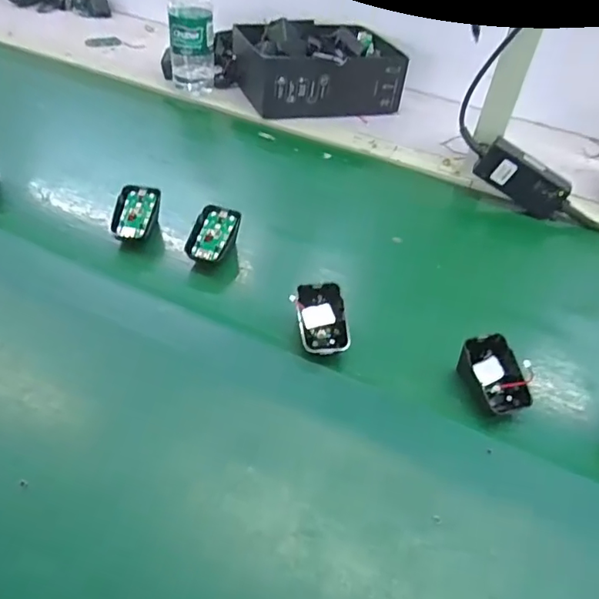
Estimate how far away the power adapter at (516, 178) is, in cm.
67.6
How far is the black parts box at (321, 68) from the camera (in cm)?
87.8
